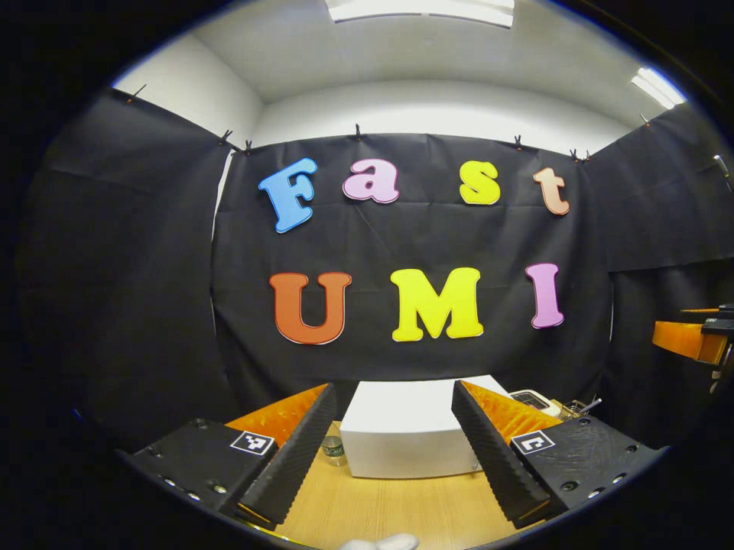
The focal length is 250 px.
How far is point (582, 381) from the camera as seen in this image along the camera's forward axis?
2.124 ft

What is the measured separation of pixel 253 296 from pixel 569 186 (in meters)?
1.47

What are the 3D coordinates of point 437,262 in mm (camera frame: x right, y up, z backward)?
(246, 51, -826)

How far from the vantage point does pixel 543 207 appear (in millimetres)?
805

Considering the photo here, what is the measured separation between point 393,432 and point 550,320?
0.78 metres

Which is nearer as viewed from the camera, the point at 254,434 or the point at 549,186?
the point at 254,434

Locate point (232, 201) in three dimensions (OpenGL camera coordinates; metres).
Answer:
(-0.585, 0.352, -0.886)

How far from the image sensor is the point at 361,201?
2.894ft

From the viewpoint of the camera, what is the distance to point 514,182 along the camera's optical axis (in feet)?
2.79

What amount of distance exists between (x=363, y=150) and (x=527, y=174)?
0.75 metres

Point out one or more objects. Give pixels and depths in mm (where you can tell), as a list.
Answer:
- small bottle (331, 449): 457 mm
- wire basket (574, 407)
- wooden table (385, 509)
- white microwave (404, 435): 358 mm

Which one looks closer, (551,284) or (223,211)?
(551,284)

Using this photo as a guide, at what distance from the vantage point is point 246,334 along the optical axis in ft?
2.62

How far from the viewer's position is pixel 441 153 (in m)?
0.89

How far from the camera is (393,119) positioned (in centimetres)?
94.6

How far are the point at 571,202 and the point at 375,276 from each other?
0.96 meters

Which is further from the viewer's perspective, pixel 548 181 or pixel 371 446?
pixel 548 181

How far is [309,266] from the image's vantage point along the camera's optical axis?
33.61 inches
